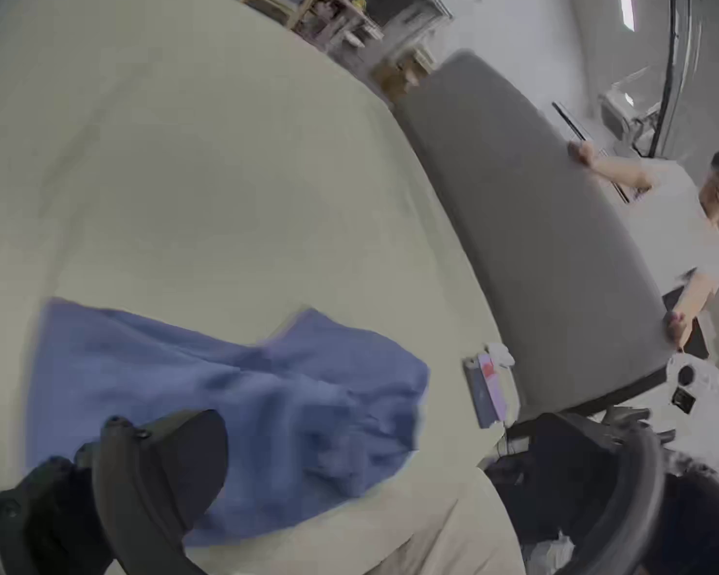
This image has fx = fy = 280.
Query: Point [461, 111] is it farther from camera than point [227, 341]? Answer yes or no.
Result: Yes
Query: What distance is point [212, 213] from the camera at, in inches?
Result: Approx. 10.5 inches
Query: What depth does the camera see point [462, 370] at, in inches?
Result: Approx. 20.3 inches
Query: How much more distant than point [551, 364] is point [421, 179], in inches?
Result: Approx. 12.2 inches
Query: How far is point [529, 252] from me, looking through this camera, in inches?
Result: Approx. 30.0 inches
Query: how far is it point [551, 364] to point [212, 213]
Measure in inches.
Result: Approx. 35.0 inches
